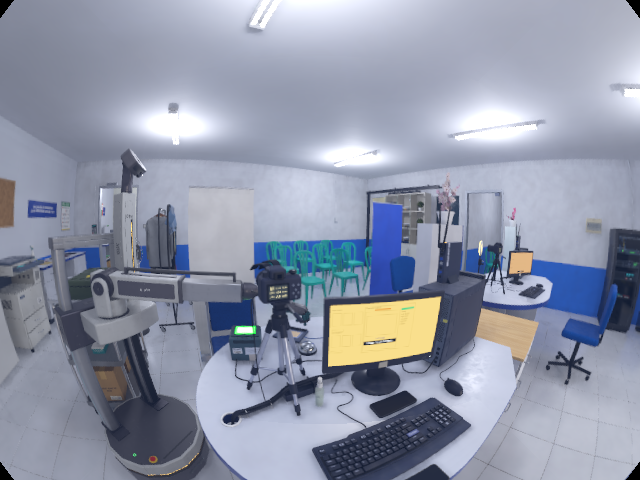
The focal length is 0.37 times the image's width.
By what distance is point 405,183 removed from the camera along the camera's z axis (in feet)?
18.47

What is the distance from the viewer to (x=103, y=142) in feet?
7.84

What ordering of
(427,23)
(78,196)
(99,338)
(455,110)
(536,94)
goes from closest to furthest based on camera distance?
(99,338), (427,23), (536,94), (455,110), (78,196)

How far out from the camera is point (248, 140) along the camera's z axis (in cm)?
343.9

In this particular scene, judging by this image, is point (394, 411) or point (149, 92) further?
point (149, 92)

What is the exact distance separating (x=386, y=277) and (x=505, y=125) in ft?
9.20

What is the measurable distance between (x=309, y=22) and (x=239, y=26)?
46.0 centimetres

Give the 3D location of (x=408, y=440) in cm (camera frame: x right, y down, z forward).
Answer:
(24.3, 55.1, 44.5)

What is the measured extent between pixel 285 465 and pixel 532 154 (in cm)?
473.5

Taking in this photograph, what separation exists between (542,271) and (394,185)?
13.849 feet

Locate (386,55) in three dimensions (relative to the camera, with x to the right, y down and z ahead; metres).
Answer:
(0.505, -1.401, 1.345)

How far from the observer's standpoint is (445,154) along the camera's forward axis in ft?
11.97

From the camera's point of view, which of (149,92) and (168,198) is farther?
(168,198)

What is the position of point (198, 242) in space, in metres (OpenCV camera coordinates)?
(-1.049, 0.022, 1.841)

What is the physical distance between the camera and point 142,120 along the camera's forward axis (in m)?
2.11

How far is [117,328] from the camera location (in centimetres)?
63.2

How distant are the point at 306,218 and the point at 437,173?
11.082 ft

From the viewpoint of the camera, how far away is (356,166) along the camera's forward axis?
206.68 inches

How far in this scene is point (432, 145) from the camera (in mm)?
3296

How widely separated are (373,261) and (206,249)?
7.689 ft

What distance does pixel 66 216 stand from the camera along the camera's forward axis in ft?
8.54

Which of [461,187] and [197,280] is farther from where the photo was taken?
[461,187]

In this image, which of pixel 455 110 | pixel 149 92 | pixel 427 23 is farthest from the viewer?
pixel 455 110
